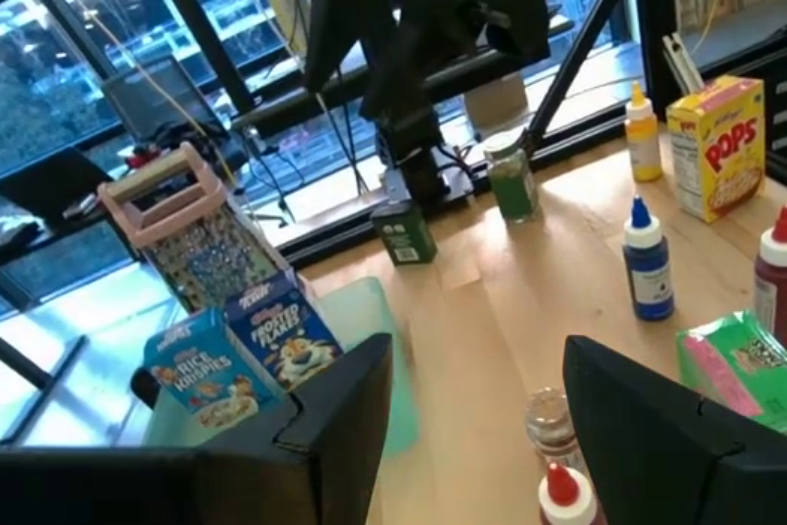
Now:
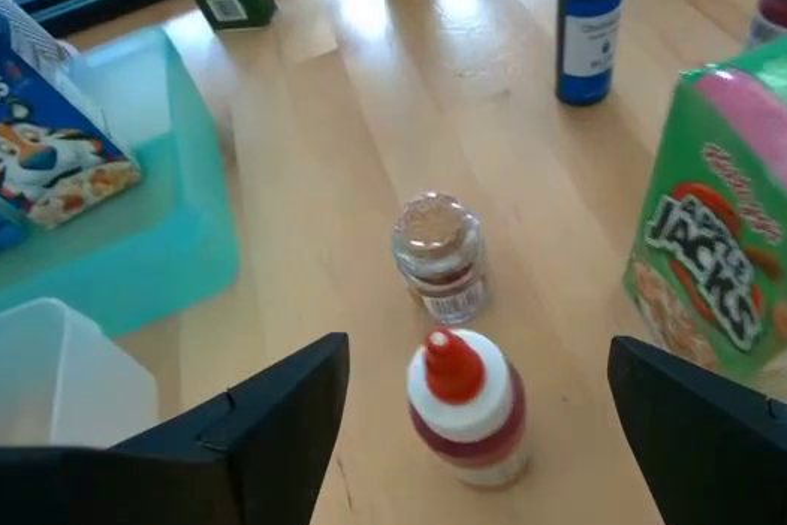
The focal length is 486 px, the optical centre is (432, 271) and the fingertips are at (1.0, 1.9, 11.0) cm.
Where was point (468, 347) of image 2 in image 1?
[570, 475]
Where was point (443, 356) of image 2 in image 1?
[556, 475]
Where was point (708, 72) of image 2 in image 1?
[687, 335]
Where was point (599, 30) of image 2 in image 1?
[655, 278]
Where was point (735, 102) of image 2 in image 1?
[699, 352]
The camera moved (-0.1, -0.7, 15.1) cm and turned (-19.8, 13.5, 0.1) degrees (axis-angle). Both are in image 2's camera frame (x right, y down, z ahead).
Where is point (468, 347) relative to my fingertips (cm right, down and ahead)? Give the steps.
Match in image 1: (570, 475)
Lens distortion: small
With the camera's turn undone = (570, 475) rotated by (19.8, -13.5, -0.1) degrees = (445, 292)
Disparity in y = 292 - 347 = -55 px
Pixels from centre = 292 - 271 = 21 px
Depth = (focal length × move down - pixels from centre × move ahead) / disparity = (486 × (-0.7) - 21 × 15.1) / (-55) = (-340.2 - 317.1) / (-55) = -657.3 / (-55) = 12.0 cm
Right of the camera = (x - centre x) × depth / focal length = (468 - 432) × 12.0 / 486 = 0.9 cm
Down from the camera = (y - centre y) × depth / focal length = (347 - 271) × 12.0 / 486 = 1.9 cm
Offset = (right, down, depth) - fingertips = (0.9, 1.9, 12.0) - (1.0, 1.9, 11.0) = (-0.1, 0.0, 1.0) cm
Between the fingers? maybe
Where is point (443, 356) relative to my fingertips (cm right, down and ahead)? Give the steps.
Match in image 1: (556, 475)
Lens distortion: small
With the camera's turn undone = (556, 475) rotated by (19.8, -13.5, -0.1) degrees = (433, 292)
Disparity in y = 292 - 356 = -64 px
Pixels from centre = 292 - 271 = 21 px
Depth = (focal length × move down - pixels from centre × move ahead) / disparity = (486 × (-0.7) - 21 × 15.1) / (-64) = (-340.2 - 317.1) / (-64) = -657.3 / (-64) = 10.3 cm
Right of the camera = (x - centre x) × depth / focal length = (443 - 432) × 10.3 / 486 = 0.2 cm
Down from the camera = (y - centre y) × depth / focal length = (356 - 271) × 10.3 / 486 = 1.8 cm
Offset = (right, down, depth) - fingertips = (0.2, 1.8, 10.3) - (1.0, 1.9, 11.0) = (-0.8, -0.1, -0.7) cm
Between the fingers? yes
